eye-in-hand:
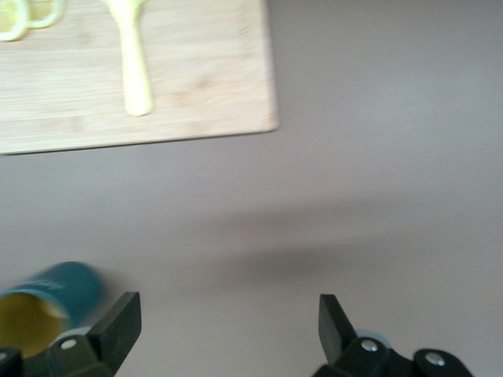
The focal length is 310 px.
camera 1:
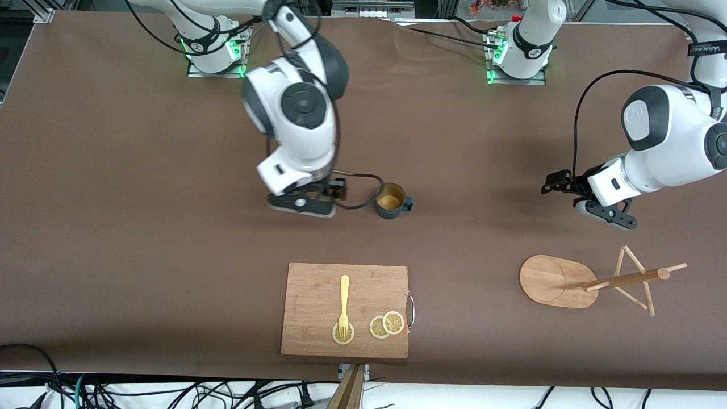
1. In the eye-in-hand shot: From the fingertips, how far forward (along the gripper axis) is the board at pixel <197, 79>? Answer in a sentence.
The board at pixel <197, 79> is 23.2 centimeters ahead.
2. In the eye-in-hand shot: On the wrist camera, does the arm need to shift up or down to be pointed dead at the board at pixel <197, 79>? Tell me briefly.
Up.
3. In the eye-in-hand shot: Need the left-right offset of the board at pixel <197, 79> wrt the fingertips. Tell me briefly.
5.6 centimeters to the left, roughly.
